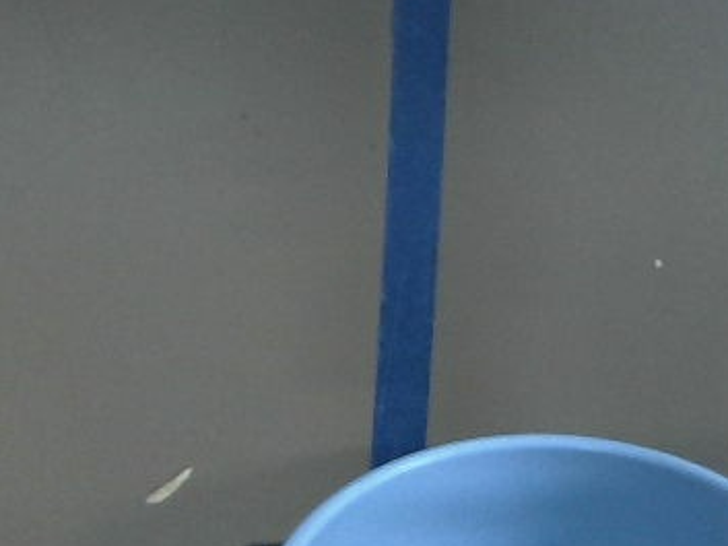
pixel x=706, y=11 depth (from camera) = 17.5 centimetres
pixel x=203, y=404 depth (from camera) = 18.1 centimetres
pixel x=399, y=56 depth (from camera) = 17.4 centimetres
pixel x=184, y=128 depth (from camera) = 17.5 centimetres
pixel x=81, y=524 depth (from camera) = 18.3 centimetres
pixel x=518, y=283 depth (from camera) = 18.0 centimetres
